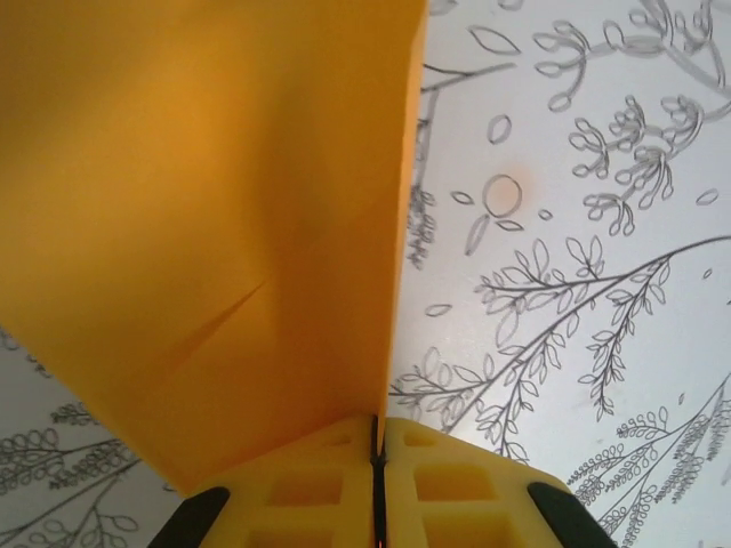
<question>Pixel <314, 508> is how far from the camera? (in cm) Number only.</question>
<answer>5.8</answer>
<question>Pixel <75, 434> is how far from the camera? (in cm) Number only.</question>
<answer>7.9</answer>
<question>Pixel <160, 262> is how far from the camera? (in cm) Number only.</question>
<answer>7.8</answer>
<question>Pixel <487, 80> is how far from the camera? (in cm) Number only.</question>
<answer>9.0</answer>
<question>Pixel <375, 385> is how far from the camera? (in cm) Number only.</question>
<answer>9.1</answer>
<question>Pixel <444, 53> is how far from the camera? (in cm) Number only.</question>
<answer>8.7</answer>
